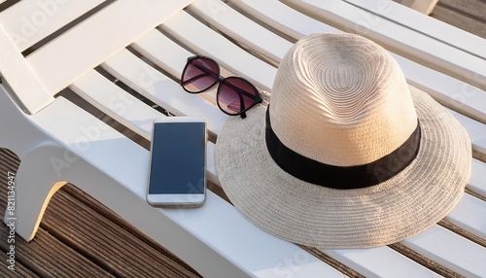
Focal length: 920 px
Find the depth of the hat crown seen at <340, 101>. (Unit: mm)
~1224 mm
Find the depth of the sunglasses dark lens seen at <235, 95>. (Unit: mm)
~1436 mm
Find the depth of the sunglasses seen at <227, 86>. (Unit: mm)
~1443 mm
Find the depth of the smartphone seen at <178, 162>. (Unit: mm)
~1363 mm
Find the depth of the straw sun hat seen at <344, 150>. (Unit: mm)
~1224 mm
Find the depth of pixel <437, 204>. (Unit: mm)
~1291 mm
